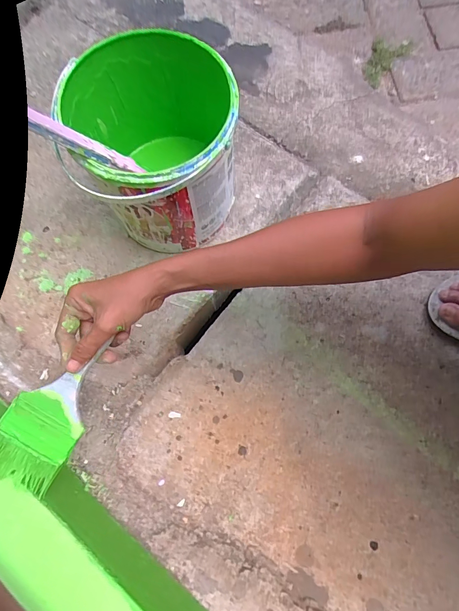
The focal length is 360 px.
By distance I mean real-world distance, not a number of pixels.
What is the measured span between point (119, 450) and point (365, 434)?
30.1 centimetres

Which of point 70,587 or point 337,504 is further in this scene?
point 337,504

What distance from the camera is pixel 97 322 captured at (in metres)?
0.338

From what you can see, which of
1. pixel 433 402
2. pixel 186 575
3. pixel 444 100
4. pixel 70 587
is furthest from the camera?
pixel 444 100

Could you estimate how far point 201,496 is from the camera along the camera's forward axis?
417 mm

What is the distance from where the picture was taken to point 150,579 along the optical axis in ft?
1.139

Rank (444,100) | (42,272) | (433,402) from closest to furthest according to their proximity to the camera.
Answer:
(433,402)
(42,272)
(444,100)

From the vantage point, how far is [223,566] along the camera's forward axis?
38.4 centimetres

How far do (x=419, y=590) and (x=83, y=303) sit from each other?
469 millimetres

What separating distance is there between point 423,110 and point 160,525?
79.5 centimetres

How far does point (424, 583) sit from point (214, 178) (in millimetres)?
501

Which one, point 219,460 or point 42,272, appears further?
point 42,272

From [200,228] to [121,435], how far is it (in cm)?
28.1

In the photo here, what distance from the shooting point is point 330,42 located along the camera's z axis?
0.725 metres

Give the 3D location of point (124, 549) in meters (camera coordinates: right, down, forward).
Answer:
(-0.107, 0.251, 0.365)

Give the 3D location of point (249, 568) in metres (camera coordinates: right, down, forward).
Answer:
(0.022, 0.285, 0.385)

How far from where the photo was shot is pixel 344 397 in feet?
1.465

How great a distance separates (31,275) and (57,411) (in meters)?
0.255

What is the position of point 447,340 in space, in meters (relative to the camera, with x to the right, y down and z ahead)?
(0.282, 0.046, 0.459)

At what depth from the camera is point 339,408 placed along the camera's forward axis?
1.454 feet

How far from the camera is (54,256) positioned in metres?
0.521

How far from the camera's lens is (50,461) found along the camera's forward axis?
0.339 meters

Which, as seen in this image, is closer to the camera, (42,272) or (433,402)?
(433,402)
